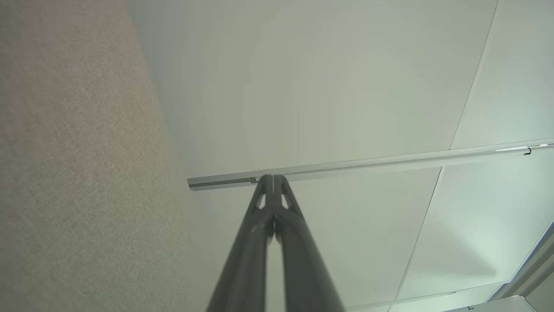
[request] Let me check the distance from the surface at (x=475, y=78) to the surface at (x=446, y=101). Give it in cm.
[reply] The 3D distance between the surface at (x=475, y=78) and the surface at (x=446, y=101) comes to 11.1 cm.
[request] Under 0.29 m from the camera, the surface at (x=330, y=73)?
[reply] No.
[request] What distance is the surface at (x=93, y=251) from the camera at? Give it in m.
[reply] The distance between the lens and the surface at (x=93, y=251) is 0.181 m.
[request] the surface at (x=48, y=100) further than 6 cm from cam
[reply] Yes.
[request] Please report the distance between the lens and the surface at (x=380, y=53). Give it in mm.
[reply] The z-distance from the camera to the surface at (x=380, y=53) is 632 mm.
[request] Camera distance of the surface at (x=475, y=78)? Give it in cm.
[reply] The distance from the camera to the surface at (x=475, y=78) is 68.2 cm.
